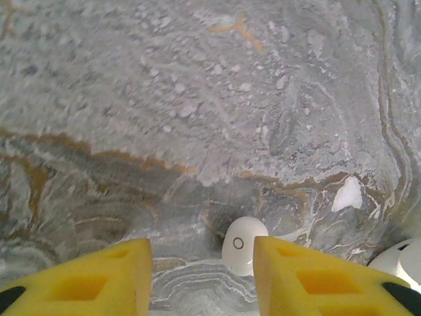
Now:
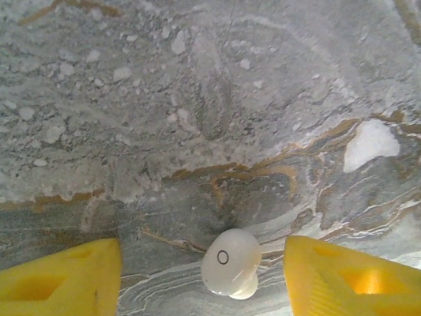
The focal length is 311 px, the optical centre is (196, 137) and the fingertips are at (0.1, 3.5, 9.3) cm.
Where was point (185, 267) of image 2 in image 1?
[214, 262]
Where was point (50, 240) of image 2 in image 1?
[136, 201]
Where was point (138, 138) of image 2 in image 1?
[234, 136]
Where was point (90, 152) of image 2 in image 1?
[201, 135]
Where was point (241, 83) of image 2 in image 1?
[300, 122]
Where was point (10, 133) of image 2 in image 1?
[161, 97]
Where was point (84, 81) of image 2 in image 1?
[223, 82]
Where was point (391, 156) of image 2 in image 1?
[356, 208]
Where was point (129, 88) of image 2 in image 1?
[244, 99]
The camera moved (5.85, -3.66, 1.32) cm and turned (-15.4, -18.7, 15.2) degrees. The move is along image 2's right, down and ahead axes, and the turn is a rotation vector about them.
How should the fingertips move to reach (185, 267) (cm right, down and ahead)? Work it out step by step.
Same point in image 1: (214, 262)
Lens distortion: small
With the camera's turn undone = (214, 262) rotated by (15.4, 18.7, -15.2) degrees = (339, 157)
Parallax in x = 339 - 185 = 154 px
Pixels from centre = 339 - 196 = 143 px
Depth = (focal length * move right - pixels from centre * move ahead) / parallax = (311 * 5.85 - 143 * 1.32) / 154 = (1819.35 - 188.76) / 154 = 1630.59 / 154 = 10.6 cm
Right of the camera = (x - centre x) * depth / focal length = (185 - 196) * 10.6 / 311 = -0.4 cm
Down from the camera = (y - centre y) * depth / focal length = (267 - 137) * 10.6 / 311 = 4.4 cm
Offset = (right, down, depth) - fingertips = (-0.4, 4.4, 10.6) - (0.1, 3.5, 9.3) = (-0.5, 0.9, 1.3) cm
If I closed now, would that point be between the fingertips? maybe
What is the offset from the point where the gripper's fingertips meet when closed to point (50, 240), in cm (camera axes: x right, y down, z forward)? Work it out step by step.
Same point in image 1: (136, 201)
Lens distortion: small
With the camera's turn undone = (136, 201) rotated by (15.4, 18.7, -15.2) degrees = (246, 116)
Parallax in x = 246 - 50 = 196 px
Pixels from centre = 246 - 196 = 50 px
Depth = (focal length * move right - pixels from centre * move ahead) / parallax = (311 * 5.85 - 50 * 1.32) / 196 = (1819.35 - 66) / 196 = 1753.35 / 196 = 8.9 cm
Right of the camera = (x - centre x) * depth / focal length = (50 - 196) * 8.9 / 311 = -4.2 cm
Down from the camera = (y - centre y) * depth / focal length = (240 - 137) * 8.9 / 311 = 2.9 cm
Offset = (right, down, depth) - fingertips = (-4.2, 2.9, 8.9) - (0.1, 3.5, 9.3) = (-4.3, -0.6, -0.4) cm
If I closed now, would that point be between the fingertips? maybe
